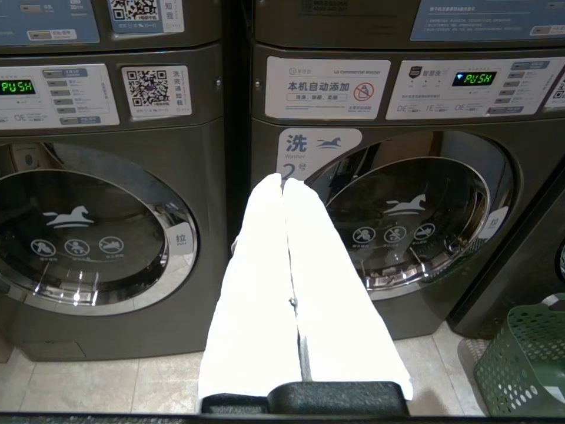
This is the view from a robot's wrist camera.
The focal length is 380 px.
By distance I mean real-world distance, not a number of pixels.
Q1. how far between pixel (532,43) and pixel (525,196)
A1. Roughly 405 mm.

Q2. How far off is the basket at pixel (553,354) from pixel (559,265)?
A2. Roughly 409 mm.

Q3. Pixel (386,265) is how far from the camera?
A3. Roughly 1029 mm.

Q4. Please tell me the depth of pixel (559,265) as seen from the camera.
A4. Roughly 1093 mm.

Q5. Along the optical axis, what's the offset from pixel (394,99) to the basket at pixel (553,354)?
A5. Roughly 649 mm.

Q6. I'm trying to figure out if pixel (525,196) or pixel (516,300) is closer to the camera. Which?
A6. Pixel (525,196).

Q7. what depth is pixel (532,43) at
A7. Roughly 631 mm.

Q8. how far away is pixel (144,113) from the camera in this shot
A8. Roughly 621 mm.

